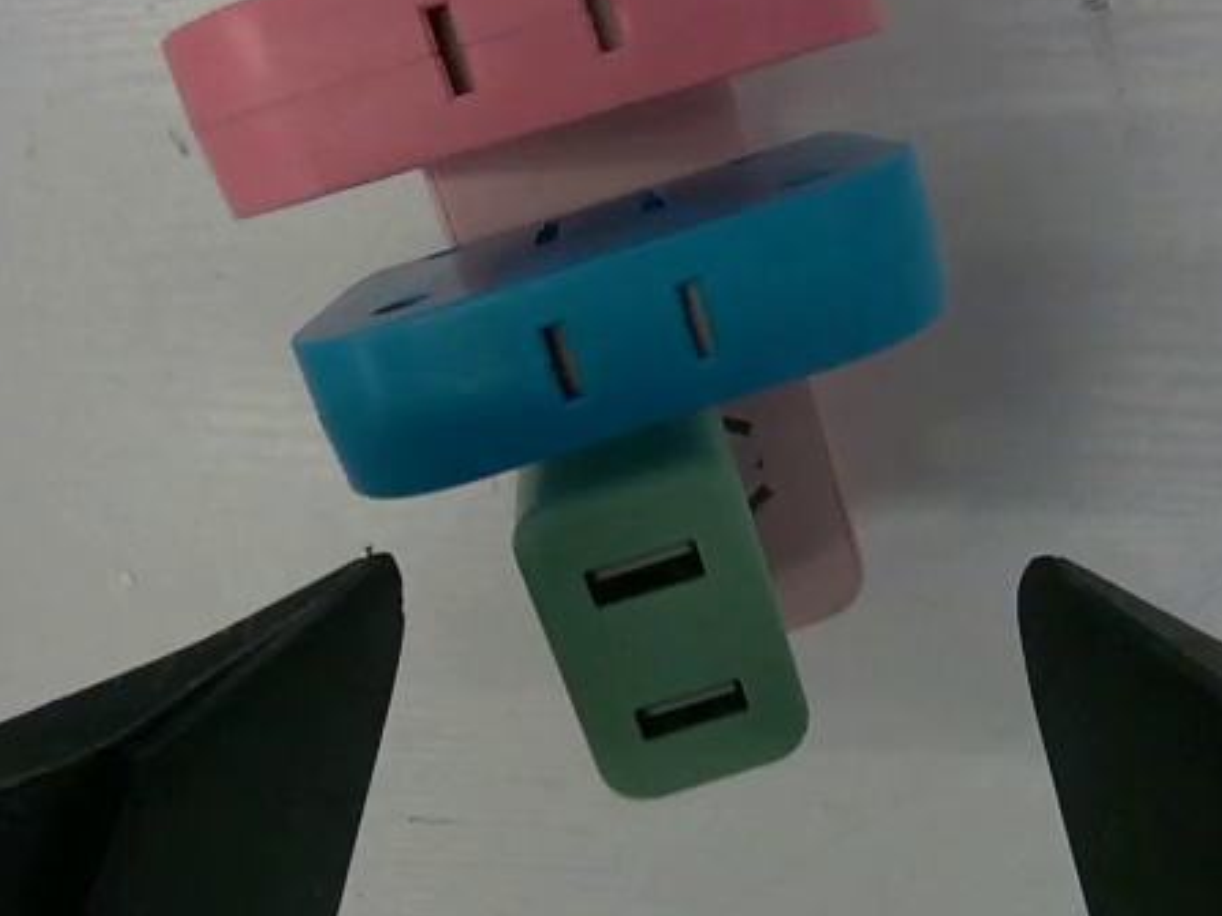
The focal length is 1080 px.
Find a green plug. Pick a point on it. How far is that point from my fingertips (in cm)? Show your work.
Where the fingertips would meet: at (709, 584), depth ≈ 14.9 cm
Green plug: at (638, 553), depth ≈ 11.7 cm
Forward = object depth − fingertip depth = 11.7 − 14.9 = -3.2 cm
Right of the fingertips ≈ -0.7 cm
Down from the fingertips ≈ -0.7 cm
Total distance = √(forward² + right² + down²) = √((-3.2)² + (-0.7)² + (-0.7)²) = 3.3 cm
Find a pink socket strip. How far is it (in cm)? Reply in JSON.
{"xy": [591, 6], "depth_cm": 9.0}
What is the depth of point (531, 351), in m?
0.097
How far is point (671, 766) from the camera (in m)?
0.127
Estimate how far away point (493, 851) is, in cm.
23.7
